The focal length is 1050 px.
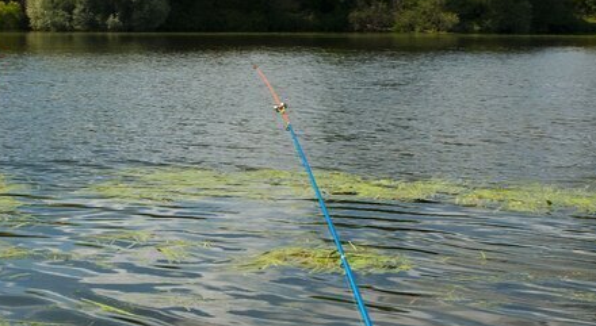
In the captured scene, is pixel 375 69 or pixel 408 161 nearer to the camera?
pixel 408 161

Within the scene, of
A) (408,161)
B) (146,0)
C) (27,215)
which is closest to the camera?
(27,215)

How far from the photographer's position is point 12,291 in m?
9.24

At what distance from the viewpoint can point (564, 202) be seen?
14603 millimetres

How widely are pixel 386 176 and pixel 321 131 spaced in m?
5.91

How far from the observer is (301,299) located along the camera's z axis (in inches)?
364

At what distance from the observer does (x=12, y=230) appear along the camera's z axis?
11854 mm

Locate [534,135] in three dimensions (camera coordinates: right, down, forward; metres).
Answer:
(4.79, -0.53, 22.27)

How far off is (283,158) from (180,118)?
6624 mm

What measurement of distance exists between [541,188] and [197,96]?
50.5 ft

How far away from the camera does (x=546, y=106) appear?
2839 centimetres

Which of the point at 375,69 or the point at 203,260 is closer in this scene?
the point at 203,260

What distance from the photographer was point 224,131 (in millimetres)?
22105

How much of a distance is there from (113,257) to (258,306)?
228cm

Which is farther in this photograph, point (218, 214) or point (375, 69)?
point (375, 69)

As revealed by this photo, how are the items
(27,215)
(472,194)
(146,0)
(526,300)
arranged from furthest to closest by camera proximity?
(146,0) → (472,194) → (27,215) → (526,300)

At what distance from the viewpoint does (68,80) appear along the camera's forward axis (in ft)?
111

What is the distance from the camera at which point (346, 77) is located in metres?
37.3

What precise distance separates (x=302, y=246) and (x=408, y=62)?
35.5 metres

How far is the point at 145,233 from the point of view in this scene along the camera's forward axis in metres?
11.9

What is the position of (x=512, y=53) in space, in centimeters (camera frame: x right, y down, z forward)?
(1067, -543, 5493)

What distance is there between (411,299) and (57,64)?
110 ft

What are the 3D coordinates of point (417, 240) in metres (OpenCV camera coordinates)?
(1.33, 0.87, 11.98)
